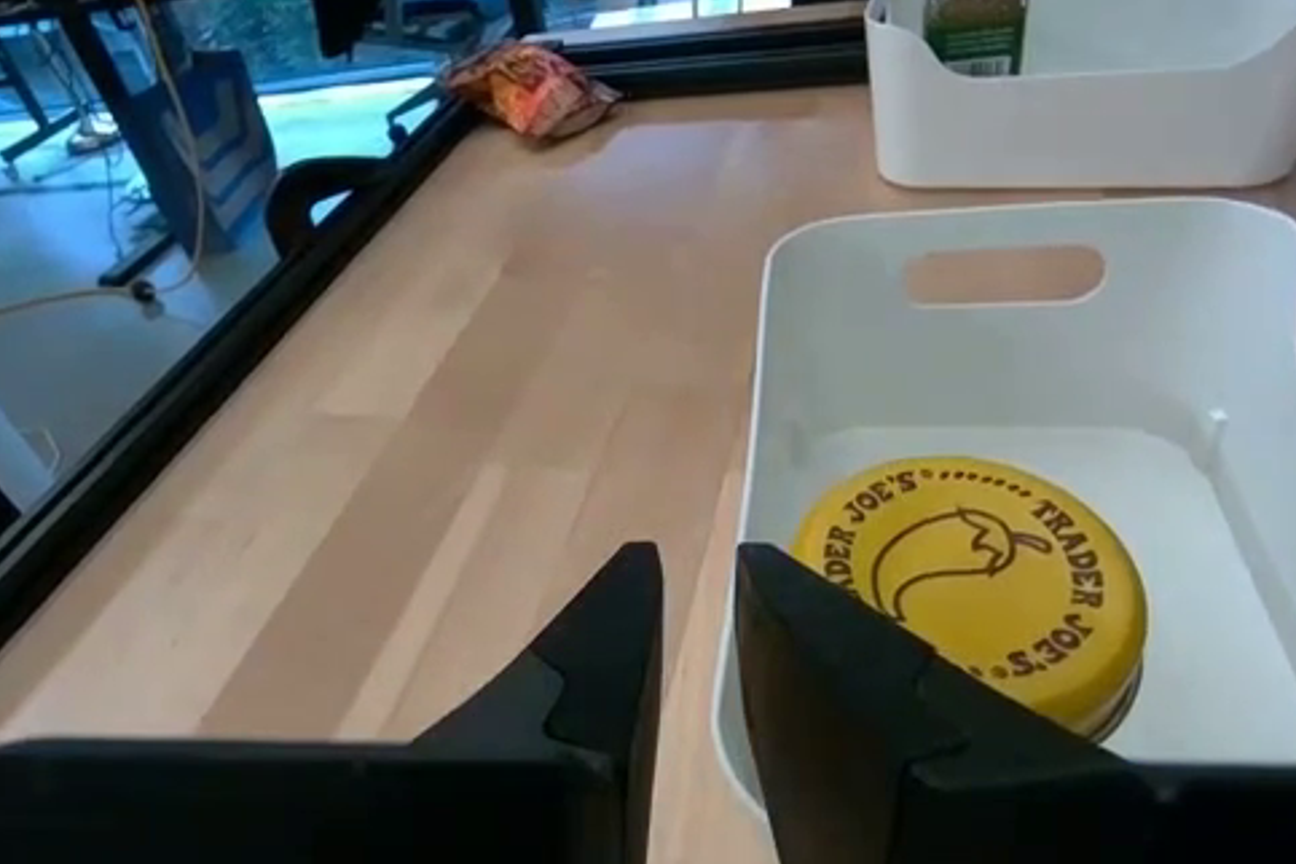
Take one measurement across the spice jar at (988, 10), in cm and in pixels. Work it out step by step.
True span ≈ 4.4 cm
Endpoints: (927, 10), (1026, 10)
Apparent span = 1026 - 927 = 99 px
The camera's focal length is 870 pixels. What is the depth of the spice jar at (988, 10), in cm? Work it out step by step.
Depth = focal length · true span / apparent span = 870 · 4.4 / 99 = 38.7 cm
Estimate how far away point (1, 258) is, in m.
2.895
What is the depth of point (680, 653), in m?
0.256
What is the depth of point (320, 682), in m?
0.272
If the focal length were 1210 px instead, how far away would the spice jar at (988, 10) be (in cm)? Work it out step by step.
Depth = focal length · true span / apparent span = 1210 · 4.4 / 99 = 53.8 cm
